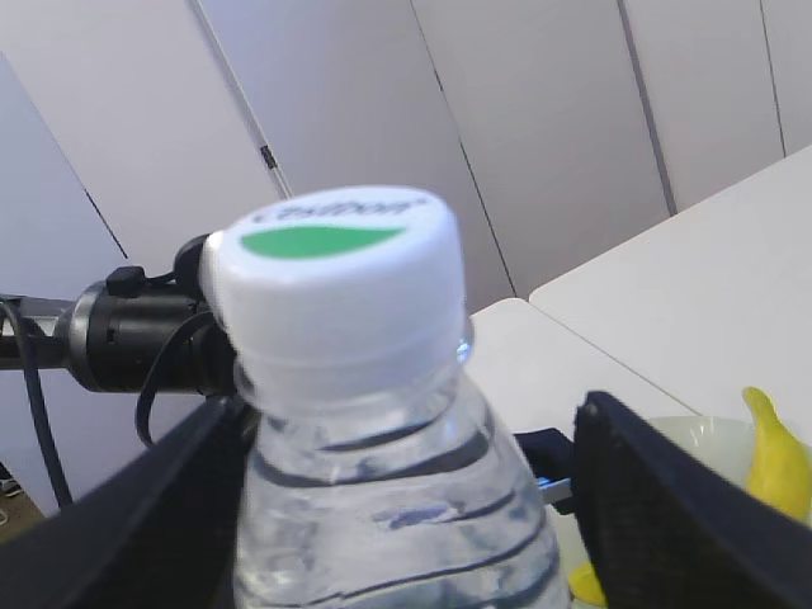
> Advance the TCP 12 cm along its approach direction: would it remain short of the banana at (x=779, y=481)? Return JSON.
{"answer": true}
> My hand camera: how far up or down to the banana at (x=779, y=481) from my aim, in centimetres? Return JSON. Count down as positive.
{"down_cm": 22.9}
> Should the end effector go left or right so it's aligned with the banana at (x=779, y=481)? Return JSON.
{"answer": "right"}
